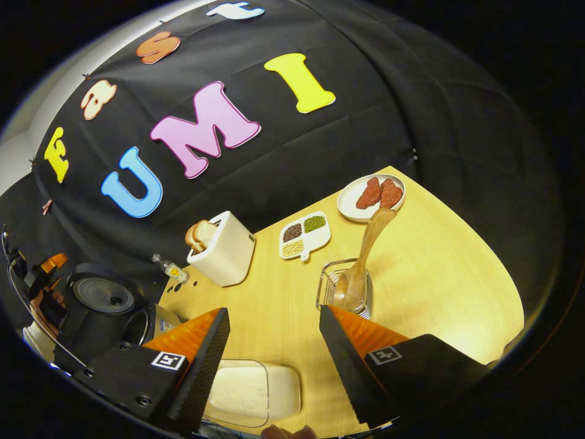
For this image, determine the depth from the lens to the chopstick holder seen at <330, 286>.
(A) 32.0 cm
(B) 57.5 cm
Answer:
(A) 32.0 cm
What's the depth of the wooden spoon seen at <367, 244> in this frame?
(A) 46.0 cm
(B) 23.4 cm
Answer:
(B) 23.4 cm
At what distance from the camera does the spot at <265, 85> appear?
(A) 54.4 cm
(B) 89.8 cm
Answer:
(A) 54.4 cm
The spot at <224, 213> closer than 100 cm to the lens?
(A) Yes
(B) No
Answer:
(A) Yes
